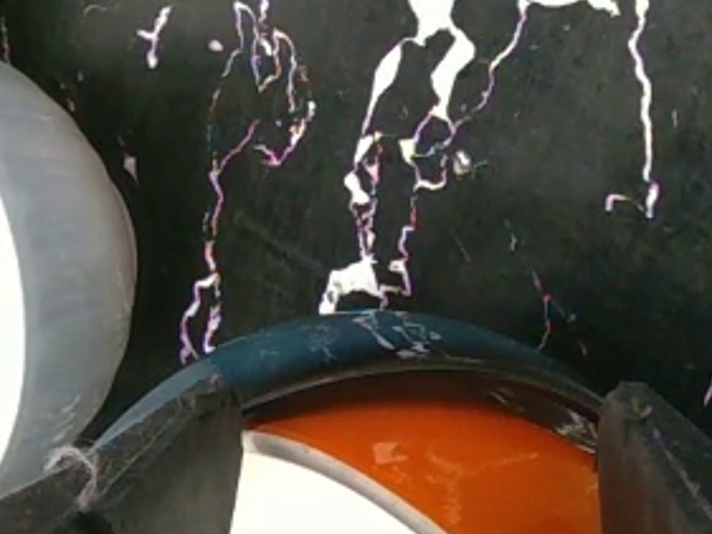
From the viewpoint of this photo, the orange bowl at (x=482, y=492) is 14.4 centimetres away.
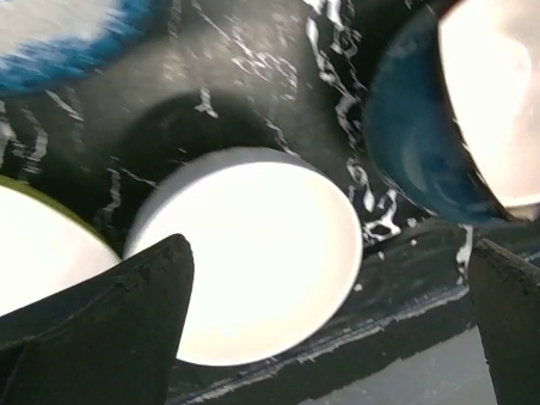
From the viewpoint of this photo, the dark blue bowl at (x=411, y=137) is 23.1 centimetres away.
